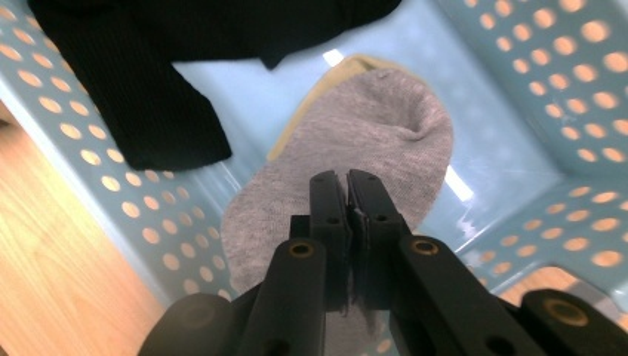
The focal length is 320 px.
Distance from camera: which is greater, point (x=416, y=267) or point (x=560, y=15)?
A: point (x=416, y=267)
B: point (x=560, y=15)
B
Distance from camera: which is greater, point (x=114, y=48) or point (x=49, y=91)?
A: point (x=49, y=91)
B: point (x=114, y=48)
B
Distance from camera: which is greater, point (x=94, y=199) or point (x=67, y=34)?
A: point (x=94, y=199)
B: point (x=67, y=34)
B
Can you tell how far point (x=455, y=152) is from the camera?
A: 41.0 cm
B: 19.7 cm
B
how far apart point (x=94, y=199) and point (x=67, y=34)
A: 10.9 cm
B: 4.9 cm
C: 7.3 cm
A
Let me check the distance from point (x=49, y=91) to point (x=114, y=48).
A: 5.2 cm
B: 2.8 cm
A
